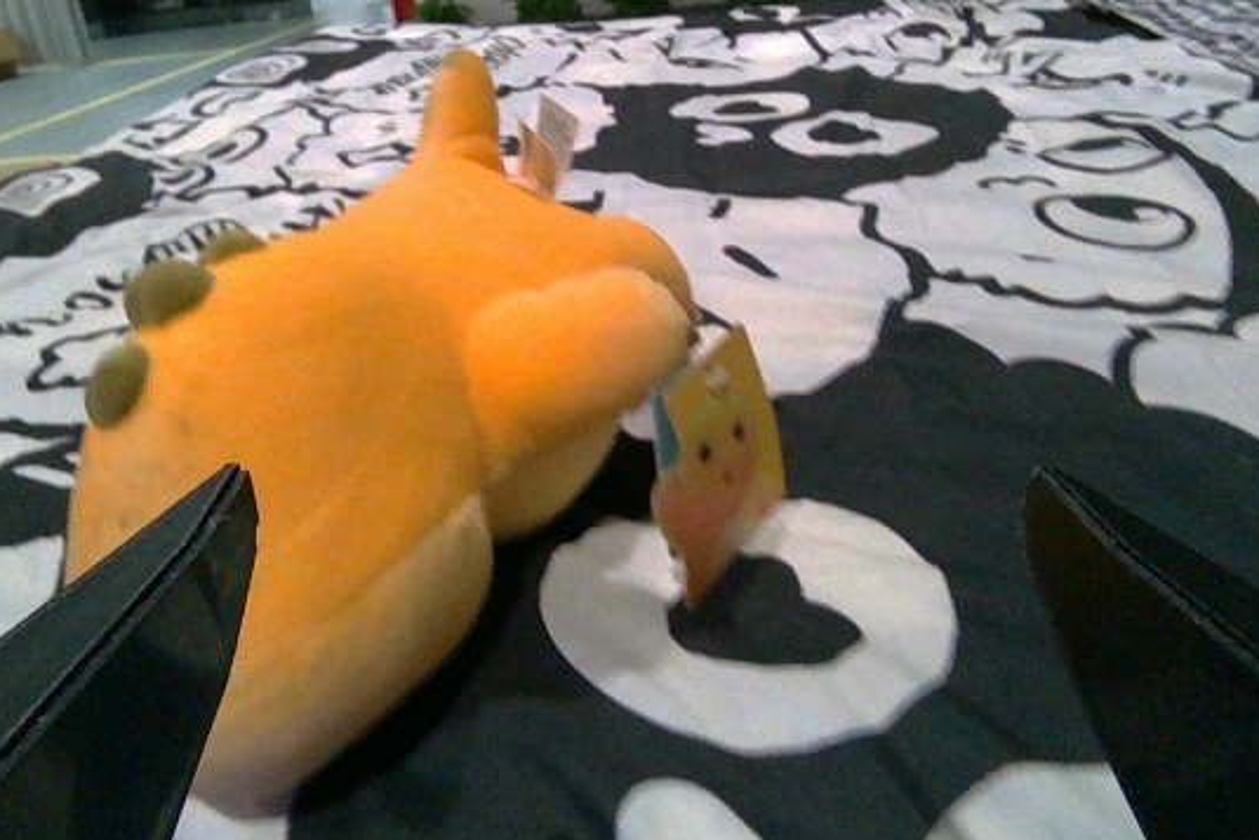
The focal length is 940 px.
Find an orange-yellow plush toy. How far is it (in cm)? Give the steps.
Pixel: (422, 365)
Edges: (176, 263), (488, 575)
Apparent span = √((488 - 176)² + (575 - 263)²) = 441 px
Real span ≈ 11.4 cm
Depth = focal length · real span / apparent span = 940 · 11.4 / 441 = 24.3 cm
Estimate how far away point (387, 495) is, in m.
0.226
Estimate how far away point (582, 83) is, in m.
0.979
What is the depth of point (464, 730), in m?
0.248
